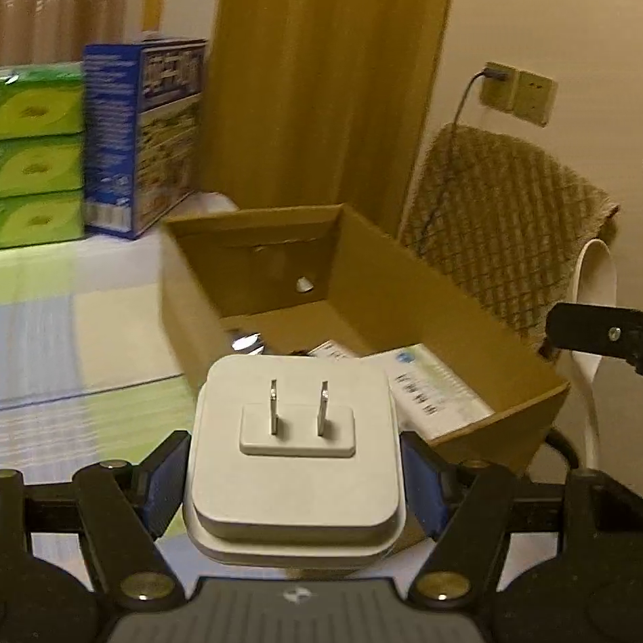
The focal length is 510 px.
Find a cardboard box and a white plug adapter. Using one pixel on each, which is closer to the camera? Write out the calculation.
Cardboard box: at (142, 91), depth ≈ 59.8 cm
White plug adapter: at (297, 475), depth ≈ 12.3 cm
Compare the depths: 12.3 < 59.8
Answer: white plug adapter
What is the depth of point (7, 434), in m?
0.39
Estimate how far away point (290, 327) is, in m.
0.58
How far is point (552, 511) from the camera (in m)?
0.09
